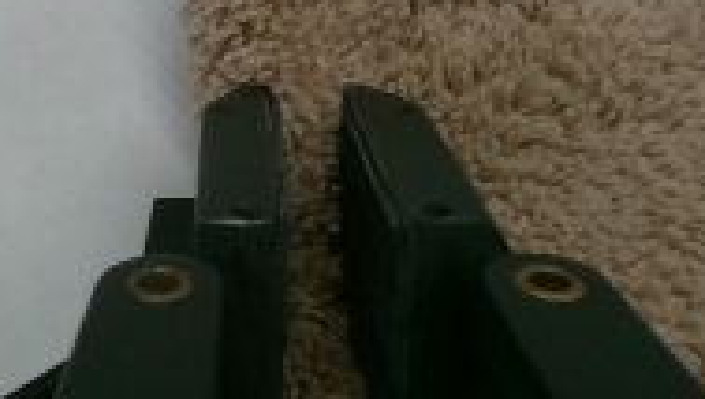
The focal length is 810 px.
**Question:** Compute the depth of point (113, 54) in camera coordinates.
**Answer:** I'd estimate 119 mm.

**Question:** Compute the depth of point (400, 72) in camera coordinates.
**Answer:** I'd estimate 107 mm.

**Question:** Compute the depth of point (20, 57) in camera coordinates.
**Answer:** I'd estimate 115 mm.

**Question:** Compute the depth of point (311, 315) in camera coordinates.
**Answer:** I'd estimate 93 mm.

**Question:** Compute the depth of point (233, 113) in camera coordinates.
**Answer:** I'd estimate 91 mm.

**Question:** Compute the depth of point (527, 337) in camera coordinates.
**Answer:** I'd estimate 65 mm.

